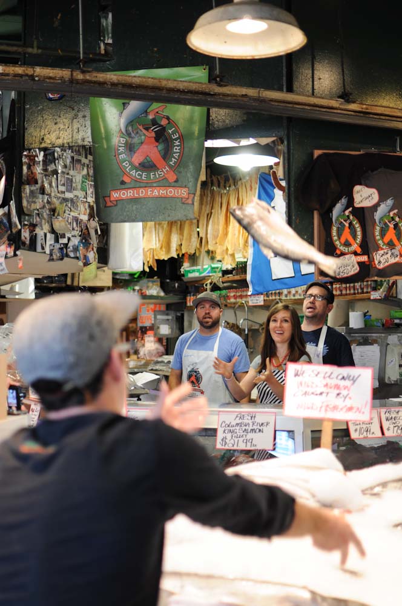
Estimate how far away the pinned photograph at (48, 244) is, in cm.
494.9
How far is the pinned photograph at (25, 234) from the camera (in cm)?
477.0
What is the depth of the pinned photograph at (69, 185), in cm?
506.2
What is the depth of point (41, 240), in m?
4.887
